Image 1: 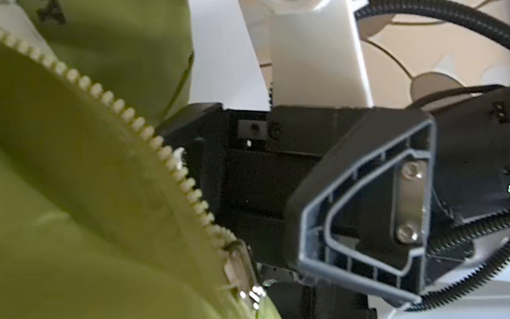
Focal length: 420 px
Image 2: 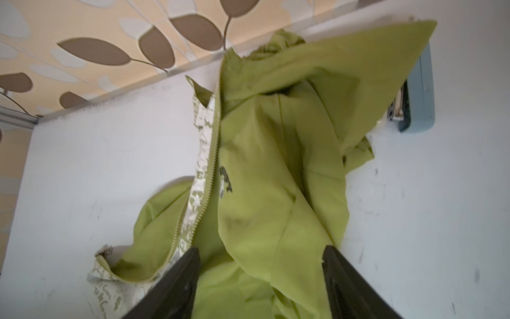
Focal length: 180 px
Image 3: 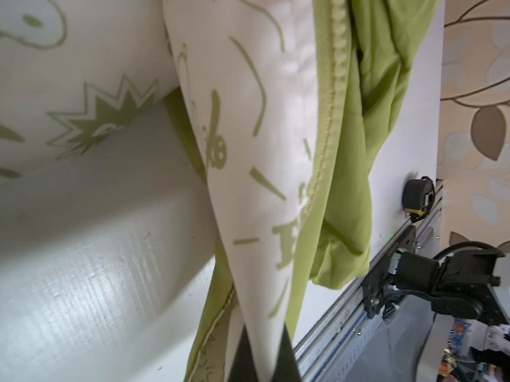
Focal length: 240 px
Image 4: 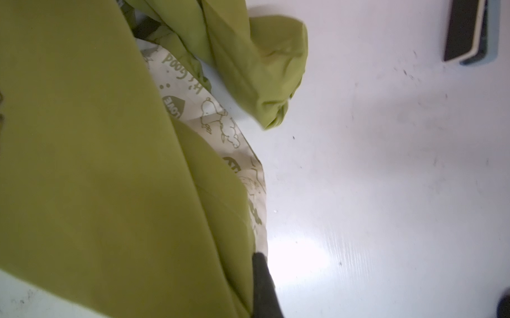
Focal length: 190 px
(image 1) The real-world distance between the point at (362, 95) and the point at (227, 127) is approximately 7.2 cm.
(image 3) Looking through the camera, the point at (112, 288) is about 14.6 cm away.
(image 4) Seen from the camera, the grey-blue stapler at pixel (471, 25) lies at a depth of 30.3 cm.
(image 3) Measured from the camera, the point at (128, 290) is 15.2 cm away.
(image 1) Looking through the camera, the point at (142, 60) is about 26.1 cm away.
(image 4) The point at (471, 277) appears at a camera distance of 34.8 cm.
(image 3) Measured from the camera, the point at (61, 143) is 11.1 cm away.
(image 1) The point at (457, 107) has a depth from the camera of 24.9 cm.
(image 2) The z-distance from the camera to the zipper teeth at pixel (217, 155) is 26.1 cm.
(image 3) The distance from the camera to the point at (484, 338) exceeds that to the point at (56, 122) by 88.1 cm.
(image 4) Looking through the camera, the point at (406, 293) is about 32.1 cm away.
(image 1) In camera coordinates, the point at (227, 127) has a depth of 22.1 cm.
